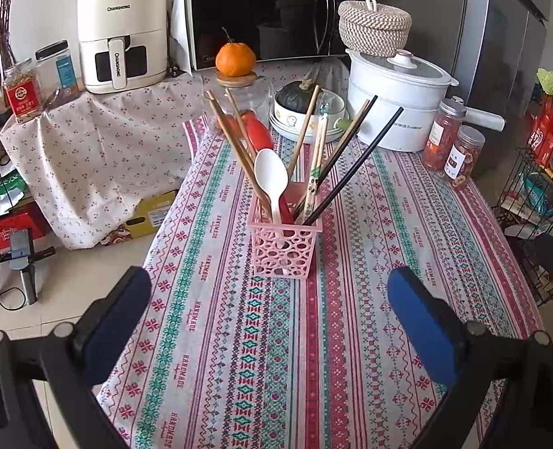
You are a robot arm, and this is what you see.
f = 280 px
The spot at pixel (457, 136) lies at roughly 0.421 m from the camera.
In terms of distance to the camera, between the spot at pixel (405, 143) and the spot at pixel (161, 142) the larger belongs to the spot at pixel (161, 142).
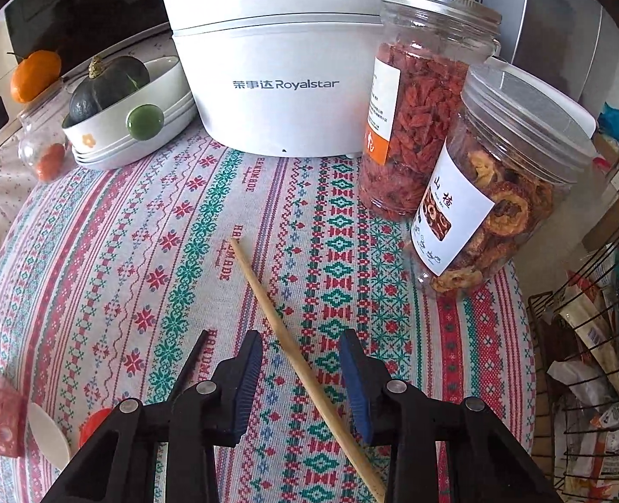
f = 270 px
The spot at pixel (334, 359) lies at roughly 0.126 m from the camera.
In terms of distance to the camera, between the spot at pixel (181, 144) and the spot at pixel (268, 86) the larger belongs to the spot at pixel (181, 144).
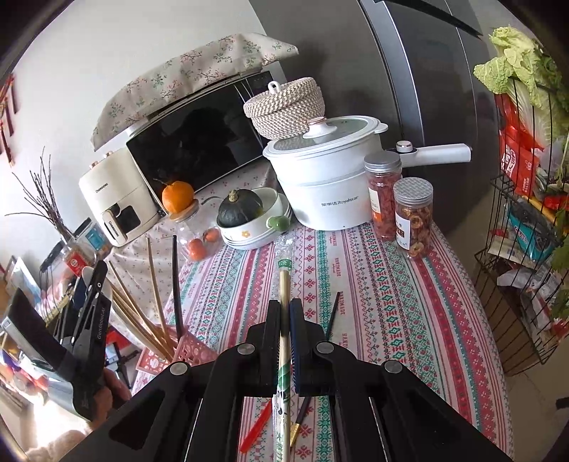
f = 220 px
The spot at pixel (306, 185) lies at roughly 0.353 m from the camera.
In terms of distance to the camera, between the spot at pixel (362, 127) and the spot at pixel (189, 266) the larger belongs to the spot at pixel (189, 266).
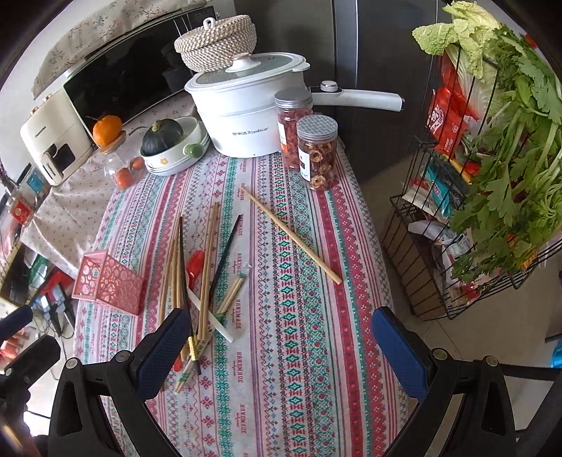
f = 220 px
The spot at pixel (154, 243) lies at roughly 0.342 m from the camera.
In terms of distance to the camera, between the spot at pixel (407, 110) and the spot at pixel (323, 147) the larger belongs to the spot at pixel (407, 110).
